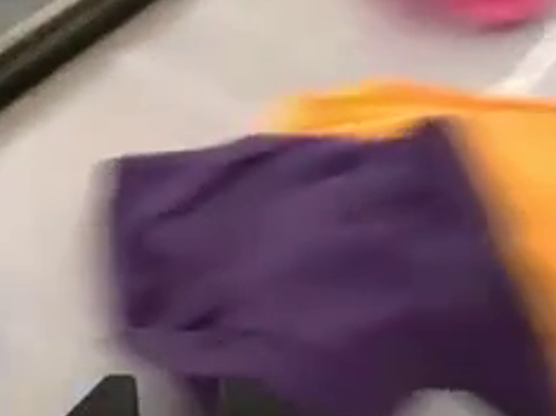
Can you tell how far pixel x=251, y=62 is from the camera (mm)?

Roughly 435 millimeters.

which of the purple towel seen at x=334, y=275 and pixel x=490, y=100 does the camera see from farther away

I'd go with pixel x=490, y=100.

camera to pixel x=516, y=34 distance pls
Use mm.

About 480 millimeters.

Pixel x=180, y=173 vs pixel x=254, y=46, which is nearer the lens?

That would be pixel x=180, y=173.

